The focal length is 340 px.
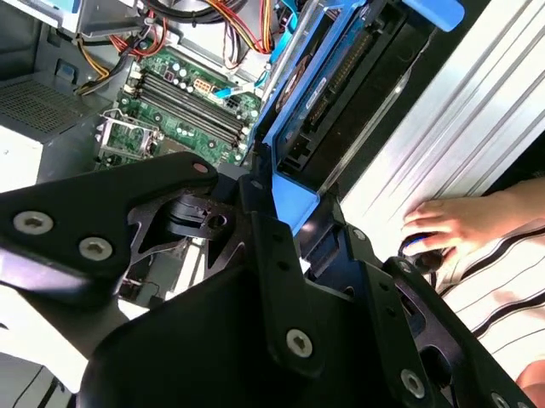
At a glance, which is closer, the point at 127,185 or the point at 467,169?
the point at 127,185

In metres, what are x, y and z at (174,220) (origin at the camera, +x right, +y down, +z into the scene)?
(-0.030, 0.005, 0.102)

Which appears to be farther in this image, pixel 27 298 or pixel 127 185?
pixel 127 185

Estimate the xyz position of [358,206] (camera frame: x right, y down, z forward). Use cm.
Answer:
(13.1, 0.7, 50.8)

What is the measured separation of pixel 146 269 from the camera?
41.7 centimetres

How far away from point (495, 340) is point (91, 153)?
74.7 centimetres

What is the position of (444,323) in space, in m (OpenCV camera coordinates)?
(0.052, 0.036, 0.100)

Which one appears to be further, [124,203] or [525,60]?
[525,60]

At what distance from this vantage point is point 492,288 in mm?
640

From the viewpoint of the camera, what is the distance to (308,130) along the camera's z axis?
5.30 inches

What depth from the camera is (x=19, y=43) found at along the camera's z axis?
1.190 feet

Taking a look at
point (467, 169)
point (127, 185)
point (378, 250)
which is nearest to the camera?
point (127, 185)

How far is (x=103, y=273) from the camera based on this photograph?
0.063 metres

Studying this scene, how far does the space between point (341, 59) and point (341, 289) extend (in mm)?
83

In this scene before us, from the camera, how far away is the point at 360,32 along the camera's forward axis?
0.122m

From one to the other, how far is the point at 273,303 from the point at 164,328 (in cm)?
2.2

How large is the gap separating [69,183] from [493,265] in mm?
760

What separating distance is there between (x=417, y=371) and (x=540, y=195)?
1.783ft

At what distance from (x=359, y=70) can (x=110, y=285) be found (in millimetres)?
110

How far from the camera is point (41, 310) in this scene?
0.061m

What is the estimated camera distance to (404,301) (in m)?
0.112

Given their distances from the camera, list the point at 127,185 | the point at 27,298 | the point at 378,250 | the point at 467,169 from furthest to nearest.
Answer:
the point at 378,250 > the point at 467,169 > the point at 127,185 > the point at 27,298

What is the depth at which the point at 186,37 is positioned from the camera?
15.28 inches
